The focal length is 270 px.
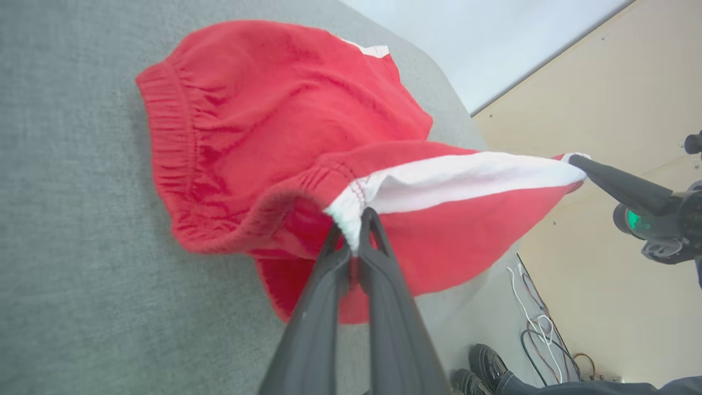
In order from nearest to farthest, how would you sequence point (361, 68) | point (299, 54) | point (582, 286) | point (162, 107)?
point (162, 107), point (299, 54), point (361, 68), point (582, 286)

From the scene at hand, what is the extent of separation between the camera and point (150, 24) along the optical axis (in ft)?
0.566

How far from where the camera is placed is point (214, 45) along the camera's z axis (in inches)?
6.20

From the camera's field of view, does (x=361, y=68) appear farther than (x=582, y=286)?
No

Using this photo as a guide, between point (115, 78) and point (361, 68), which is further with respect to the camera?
point (361, 68)

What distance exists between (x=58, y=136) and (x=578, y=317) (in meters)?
1.564

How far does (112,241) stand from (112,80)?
9.3 centimetres

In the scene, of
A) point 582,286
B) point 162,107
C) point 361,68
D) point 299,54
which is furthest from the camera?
point 582,286

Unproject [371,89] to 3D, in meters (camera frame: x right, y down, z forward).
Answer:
(0.021, -0.127, 0.279)

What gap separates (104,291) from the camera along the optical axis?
0.114m

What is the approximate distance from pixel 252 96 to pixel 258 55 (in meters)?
0.034

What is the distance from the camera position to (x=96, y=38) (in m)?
0.146

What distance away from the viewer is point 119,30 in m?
0.157

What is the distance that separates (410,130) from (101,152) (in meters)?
0.253

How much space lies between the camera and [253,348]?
0.483 feet

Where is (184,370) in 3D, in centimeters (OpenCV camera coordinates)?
(-7.9, 7.6, 12.3)

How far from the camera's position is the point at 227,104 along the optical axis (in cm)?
16.2

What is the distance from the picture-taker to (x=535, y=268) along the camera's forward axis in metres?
1.222

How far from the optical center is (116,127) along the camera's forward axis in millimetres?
137

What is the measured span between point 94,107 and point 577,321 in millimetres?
1566

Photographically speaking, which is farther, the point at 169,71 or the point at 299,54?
the point at 299,54

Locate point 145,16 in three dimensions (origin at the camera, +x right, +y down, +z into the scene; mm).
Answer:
(-140, -133, 173)

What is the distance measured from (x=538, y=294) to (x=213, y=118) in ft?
4.859
